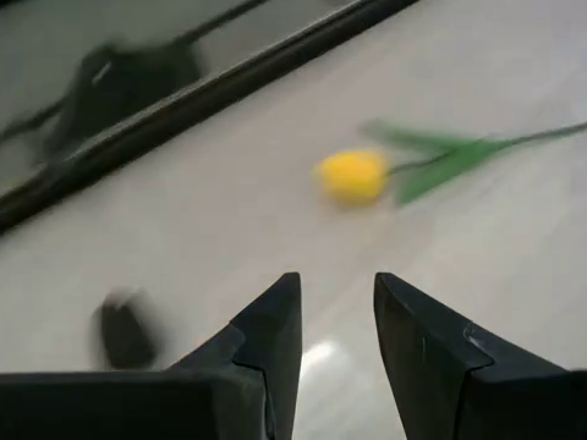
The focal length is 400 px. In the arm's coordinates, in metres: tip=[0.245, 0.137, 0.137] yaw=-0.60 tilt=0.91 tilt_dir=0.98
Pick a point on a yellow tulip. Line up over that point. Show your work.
Yellow tulip: at (352, 175)
Where the gripper would land: (325, 386)
Offset right in the picture ~ 0.023 m
Offset up in the picture ~ 0.130 m
Picture right, in the arm's axes = (cos(yaw), sin(yaw)) = (cos(-0.60), sin(-0.60)) = (0.825, -0.565)
Picture up, in the arm's axes = (-sin(yaw), cos(yaw)) = (0.565, 0.825)
Move = offset right * picture right + offset up * picture up = 0.023 * (0.825, -0.565) + 0.130 * (0.565, 0.825) = (0.092, 0.094) m
Target = tip + move = (0.245, 0.137) + (0.092, 0.094) = (0.337, 0.231) m
Distance to move = sqrt(0.092**2 + 0.094**2) = 0.132 m
Already lined up (within 0.02 m)? 0.132 >= 0.02, so no
